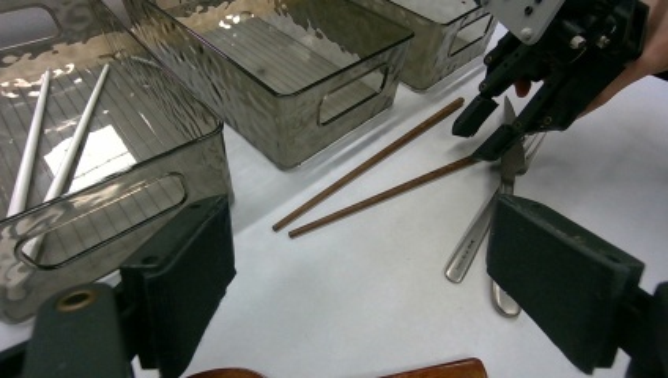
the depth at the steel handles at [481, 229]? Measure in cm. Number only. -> 26.5
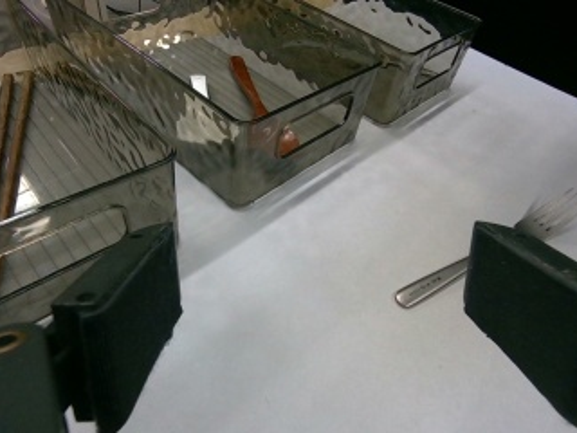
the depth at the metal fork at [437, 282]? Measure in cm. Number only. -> 26.7
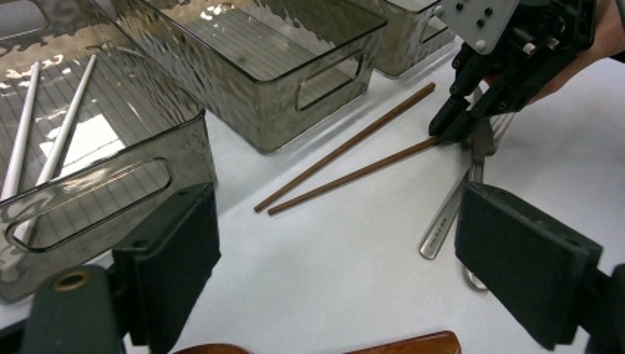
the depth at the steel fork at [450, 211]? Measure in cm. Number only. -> 25.7
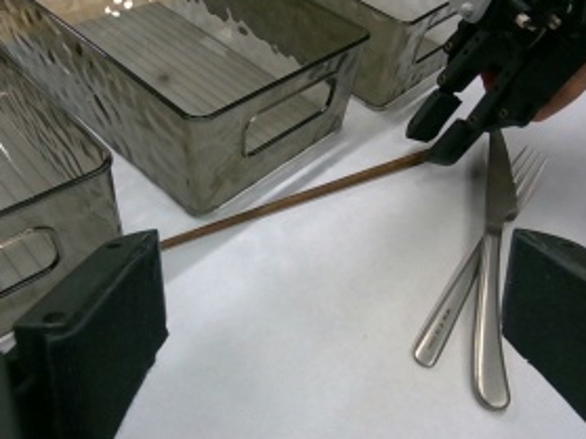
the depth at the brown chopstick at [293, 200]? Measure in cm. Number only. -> 29.6
